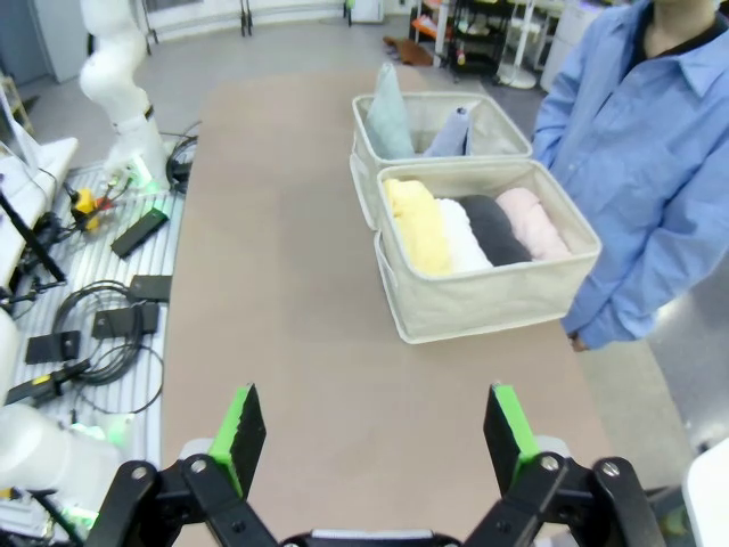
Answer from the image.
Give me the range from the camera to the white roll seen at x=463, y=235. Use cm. 58.9 cm
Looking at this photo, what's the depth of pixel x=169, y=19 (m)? 3.414 m
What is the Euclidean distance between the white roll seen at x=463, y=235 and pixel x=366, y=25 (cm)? 401.4 cm
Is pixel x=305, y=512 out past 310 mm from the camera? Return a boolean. True
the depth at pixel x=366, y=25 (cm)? 367.4 cm
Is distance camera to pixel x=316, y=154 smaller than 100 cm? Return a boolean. True
